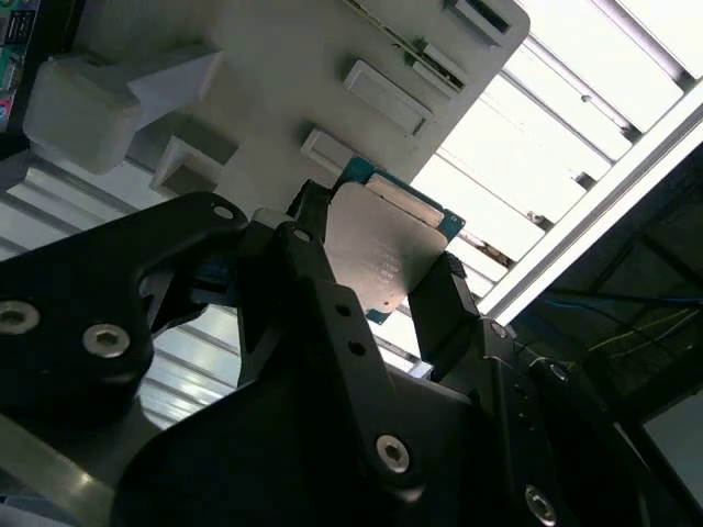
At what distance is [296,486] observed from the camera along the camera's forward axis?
6.2cm

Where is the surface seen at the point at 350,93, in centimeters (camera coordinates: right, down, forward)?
(0.1, -10.2, 26.5)

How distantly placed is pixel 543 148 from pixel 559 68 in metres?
0.050

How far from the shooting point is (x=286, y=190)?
29.9cm

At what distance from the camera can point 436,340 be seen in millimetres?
136

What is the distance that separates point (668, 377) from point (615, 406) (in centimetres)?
35.2

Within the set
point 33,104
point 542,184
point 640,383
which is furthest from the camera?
point 640,383

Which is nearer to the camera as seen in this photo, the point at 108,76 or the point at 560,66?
the point at 108,76

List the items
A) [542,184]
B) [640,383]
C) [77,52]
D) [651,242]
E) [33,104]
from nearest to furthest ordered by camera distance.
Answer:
[33,104] < [77,52] < [542,184] < [651,242] < [640,383]

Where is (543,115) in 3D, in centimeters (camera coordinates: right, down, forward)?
(12.5, -9.4, 28.1)

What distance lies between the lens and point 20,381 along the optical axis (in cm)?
5.3

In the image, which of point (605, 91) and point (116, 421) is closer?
point (116, 421)

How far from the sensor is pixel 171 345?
1.245 feet

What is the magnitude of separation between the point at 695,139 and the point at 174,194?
1.110ft

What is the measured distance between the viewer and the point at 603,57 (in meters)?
0.263

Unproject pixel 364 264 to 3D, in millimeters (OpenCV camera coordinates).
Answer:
(5, 1, 153)

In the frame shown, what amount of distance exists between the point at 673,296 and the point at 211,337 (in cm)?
145.0

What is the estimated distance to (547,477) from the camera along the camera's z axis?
0.074 meters

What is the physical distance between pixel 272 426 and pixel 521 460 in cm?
4.3

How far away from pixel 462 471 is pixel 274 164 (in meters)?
0.247

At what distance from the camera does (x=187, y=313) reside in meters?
0.102

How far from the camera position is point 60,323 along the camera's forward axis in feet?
0.204

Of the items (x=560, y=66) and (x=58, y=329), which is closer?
(x=58, y=329)
